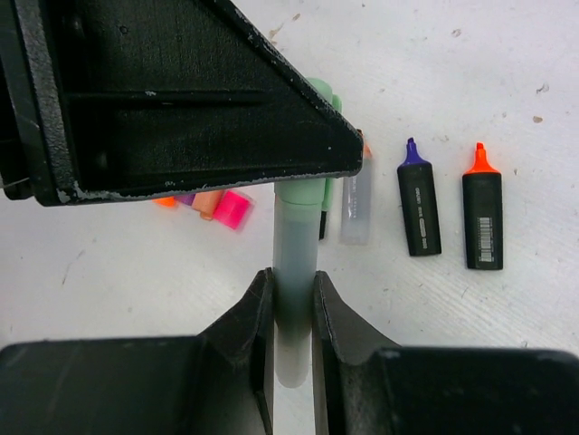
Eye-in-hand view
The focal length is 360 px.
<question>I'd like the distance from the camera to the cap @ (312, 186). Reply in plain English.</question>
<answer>I'd estimate 12.7 centimeters.</answer>
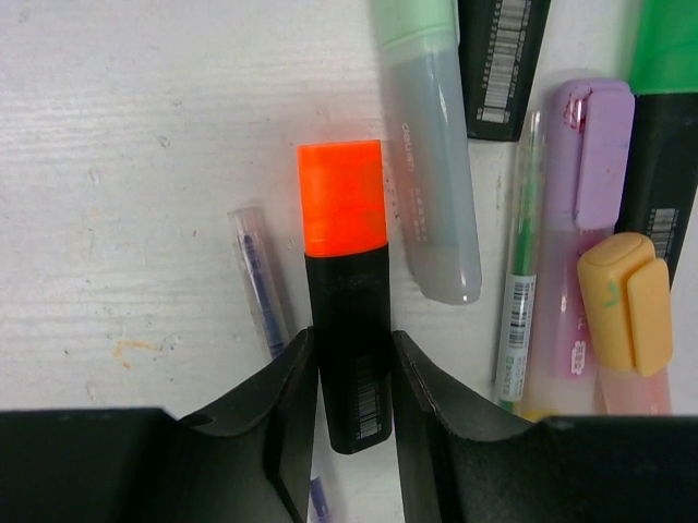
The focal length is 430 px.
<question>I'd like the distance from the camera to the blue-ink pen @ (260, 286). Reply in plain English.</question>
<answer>I'd estimate 14.2 centimeters.</answer>
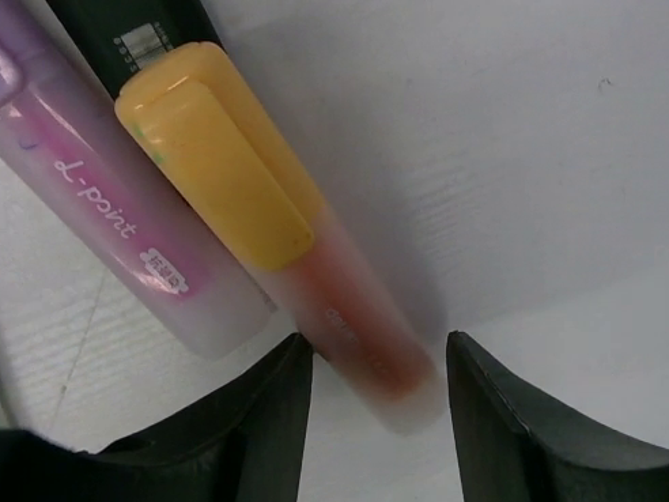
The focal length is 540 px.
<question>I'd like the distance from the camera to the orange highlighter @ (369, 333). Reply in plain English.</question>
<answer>I'd estimate 13.0 centimeters.</answer>
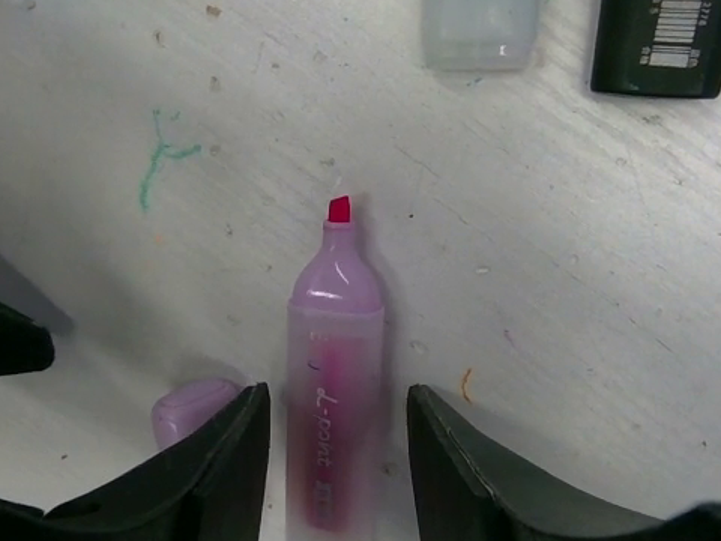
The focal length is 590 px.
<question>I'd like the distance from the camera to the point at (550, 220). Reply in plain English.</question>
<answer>I'd estimate 13.5 centimeters.</answer>
